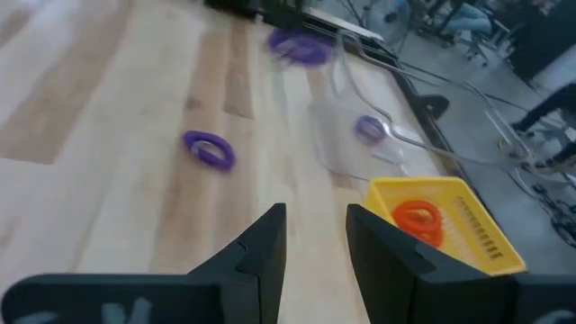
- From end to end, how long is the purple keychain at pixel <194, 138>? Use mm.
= 59
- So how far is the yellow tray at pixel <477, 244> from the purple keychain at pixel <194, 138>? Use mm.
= 334
